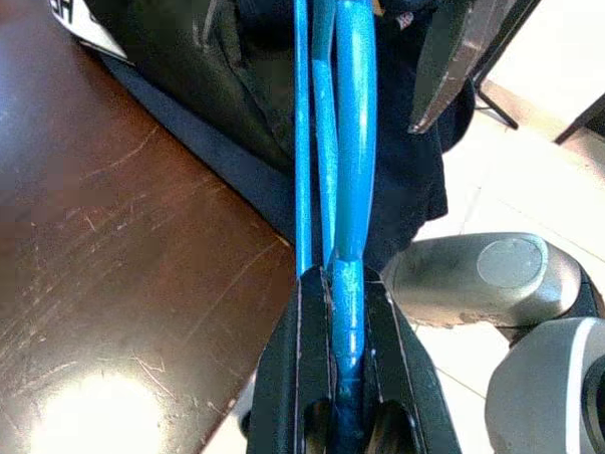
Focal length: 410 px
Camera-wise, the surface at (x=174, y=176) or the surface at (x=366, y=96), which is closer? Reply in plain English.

That would be the surface at (x=366, y=96).

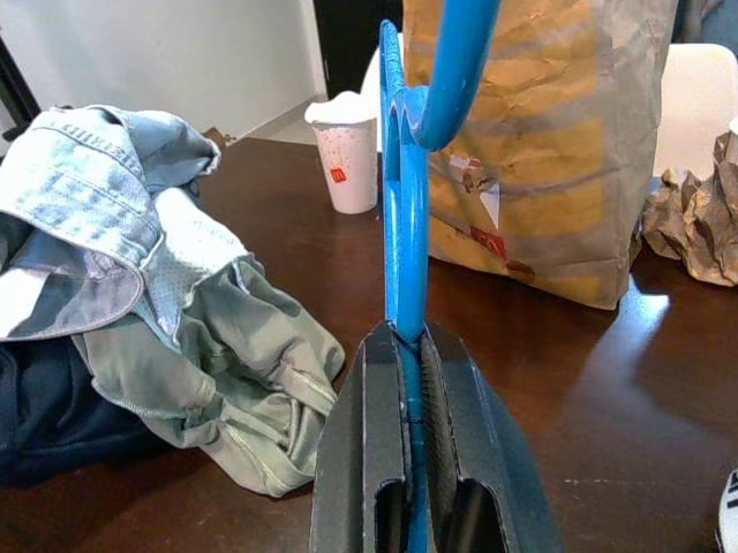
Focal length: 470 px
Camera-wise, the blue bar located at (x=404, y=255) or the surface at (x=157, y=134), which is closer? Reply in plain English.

That would be the blue bar located at (x=404, y=255).

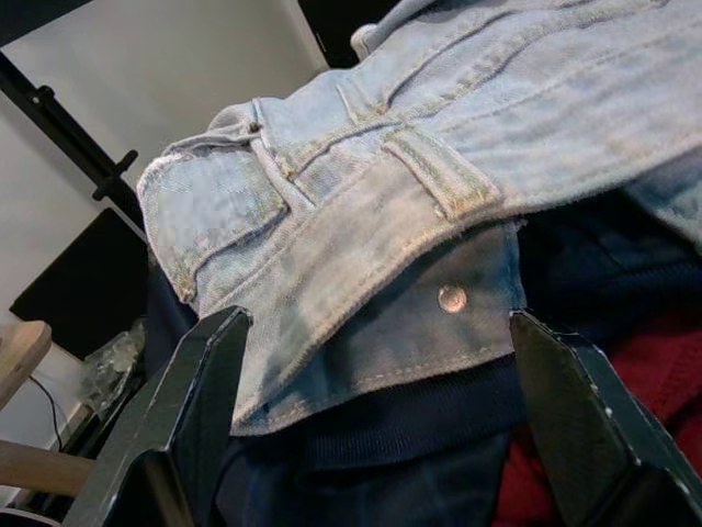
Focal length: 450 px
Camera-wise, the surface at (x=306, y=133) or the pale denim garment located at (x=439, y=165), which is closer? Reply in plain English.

That would be the pale denim garment located at (x=439, y=165).

